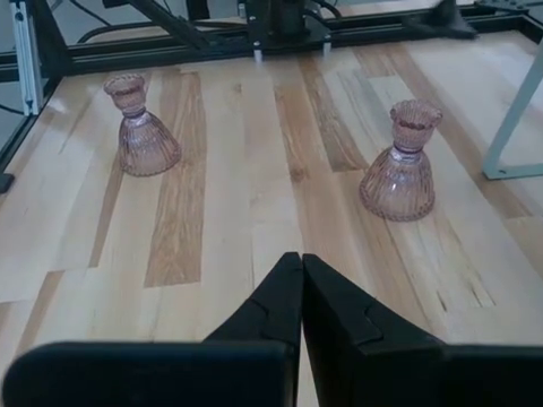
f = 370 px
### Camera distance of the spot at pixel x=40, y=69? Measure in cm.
51.7 centimeters

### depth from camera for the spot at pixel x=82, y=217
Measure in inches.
13.9 inches

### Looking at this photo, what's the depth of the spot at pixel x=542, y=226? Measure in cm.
31.4 centimeters

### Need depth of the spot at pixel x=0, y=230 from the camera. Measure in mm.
348 millimeters

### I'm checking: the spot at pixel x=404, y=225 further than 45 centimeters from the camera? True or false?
false

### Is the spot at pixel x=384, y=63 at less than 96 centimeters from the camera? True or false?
true

